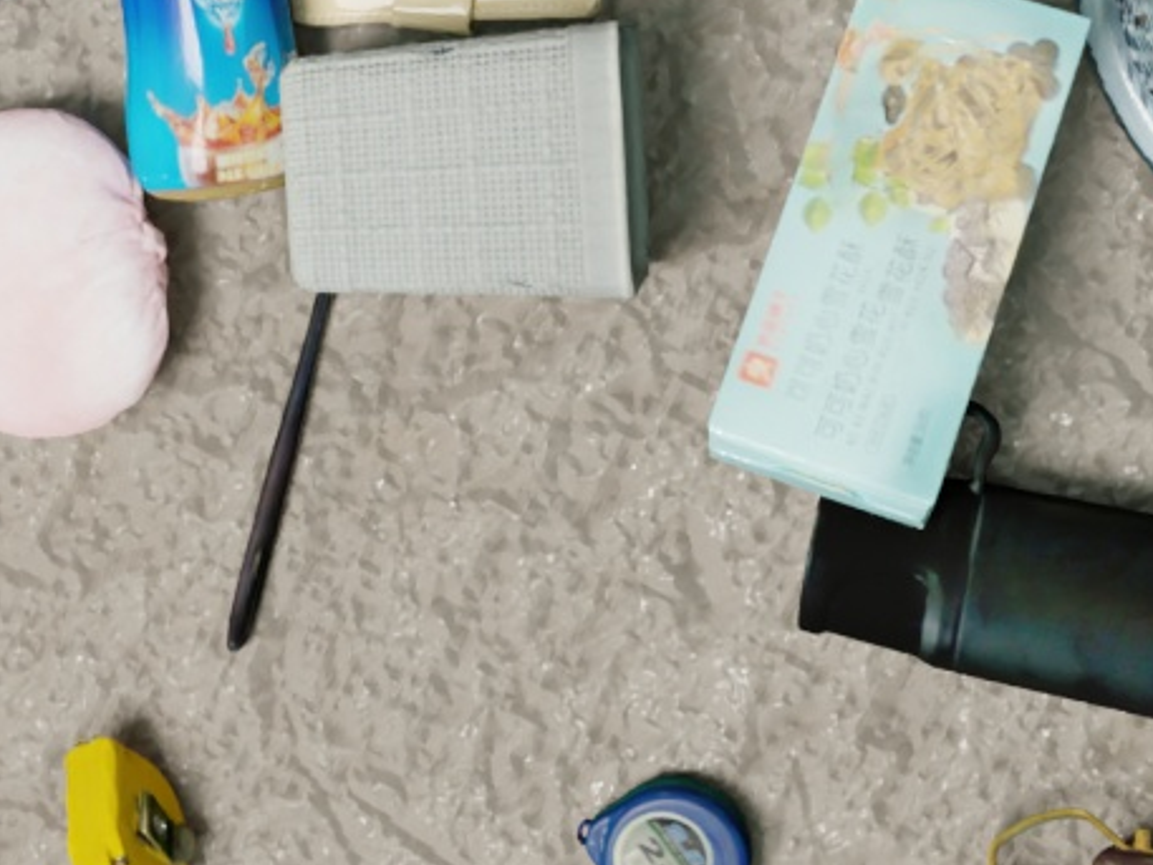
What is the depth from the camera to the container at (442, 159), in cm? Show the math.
Opposite edges: (284, 159), (643, 159)
True size parallel to the image plane ≈ 12.2 cm
Size in pixels = 643 − 284 = 359 px
Focal length ≈ 2320 px
Distance = focal length × true size / size in pixels = 2320 × 12.2 / 359 = 78.8 cm
